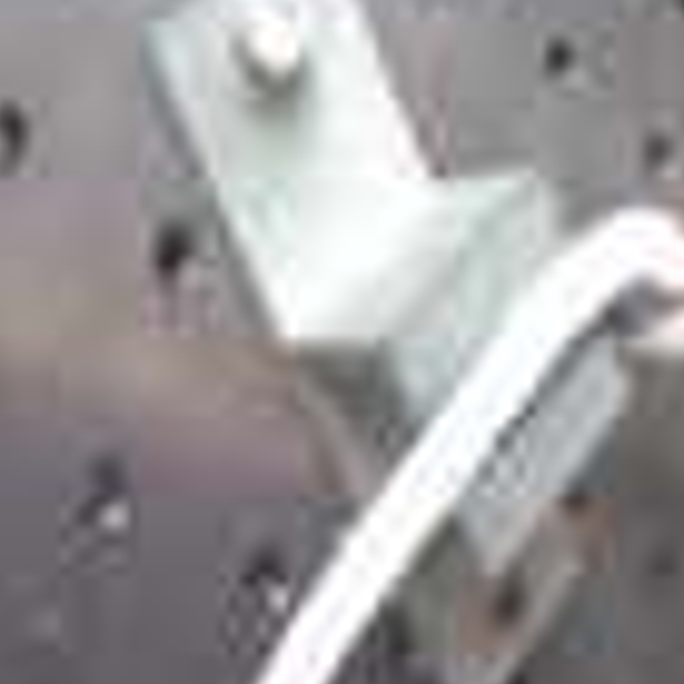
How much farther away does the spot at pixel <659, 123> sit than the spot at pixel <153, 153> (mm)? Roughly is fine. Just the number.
45

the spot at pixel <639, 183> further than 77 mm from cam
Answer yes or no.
Yes.

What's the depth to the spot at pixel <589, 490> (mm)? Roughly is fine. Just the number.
166

